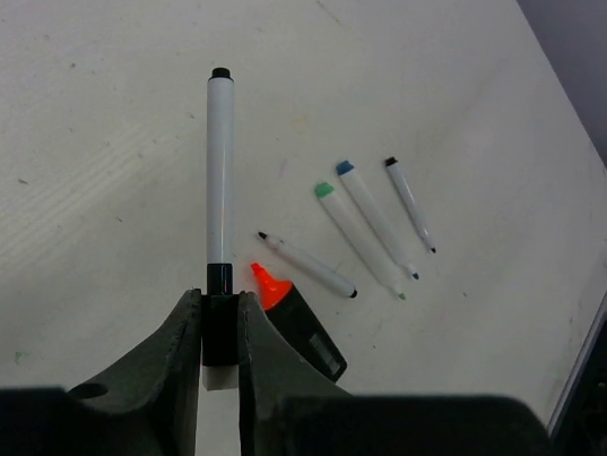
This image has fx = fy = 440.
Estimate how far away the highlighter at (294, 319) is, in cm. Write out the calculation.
Real size ≈ 9.7 cm
Opposite edges: (255, 262), (335, 380)
Size in pixels = √((335 − 255)² + (380 − 262)²) = 143 px
Distance from the camera = focal length × real size / size in pixels = 440 × 9.7 / 143 = 29.8 cm
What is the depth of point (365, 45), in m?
0.36
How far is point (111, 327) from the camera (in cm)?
24.2
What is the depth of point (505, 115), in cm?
44.5
